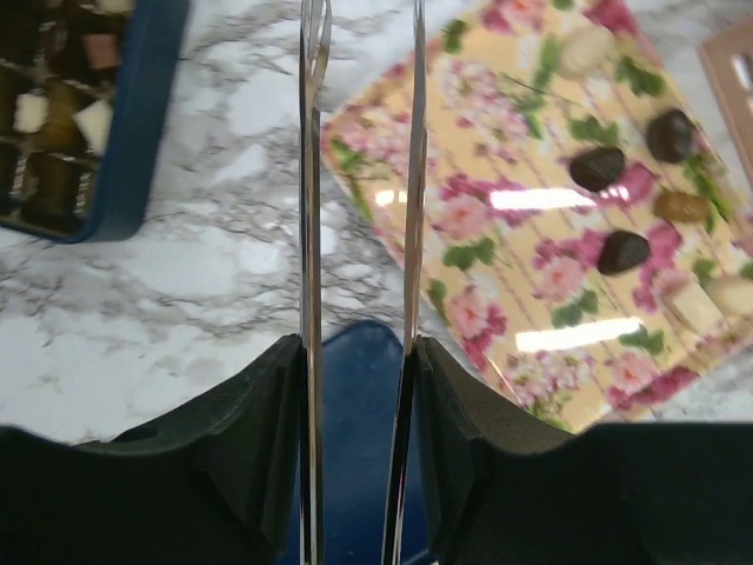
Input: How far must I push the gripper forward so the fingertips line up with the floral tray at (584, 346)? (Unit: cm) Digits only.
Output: 9.9
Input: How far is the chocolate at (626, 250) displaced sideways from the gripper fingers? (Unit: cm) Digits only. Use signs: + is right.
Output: +17.1
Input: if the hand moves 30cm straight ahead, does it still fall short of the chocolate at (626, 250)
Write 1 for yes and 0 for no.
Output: 0
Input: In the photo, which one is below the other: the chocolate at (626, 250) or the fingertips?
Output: the fingertips
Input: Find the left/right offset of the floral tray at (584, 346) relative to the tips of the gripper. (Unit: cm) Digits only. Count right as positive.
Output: +15.4
